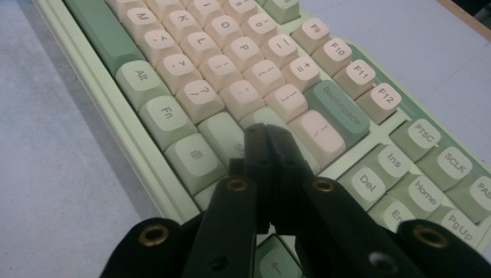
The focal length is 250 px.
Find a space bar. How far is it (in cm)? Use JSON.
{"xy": [112, 44], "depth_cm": 12.1}
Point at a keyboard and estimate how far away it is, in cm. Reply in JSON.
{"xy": [197, 68], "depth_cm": 13.1}
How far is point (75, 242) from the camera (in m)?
0.103
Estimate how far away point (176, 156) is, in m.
0.103
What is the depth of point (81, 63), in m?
0.122
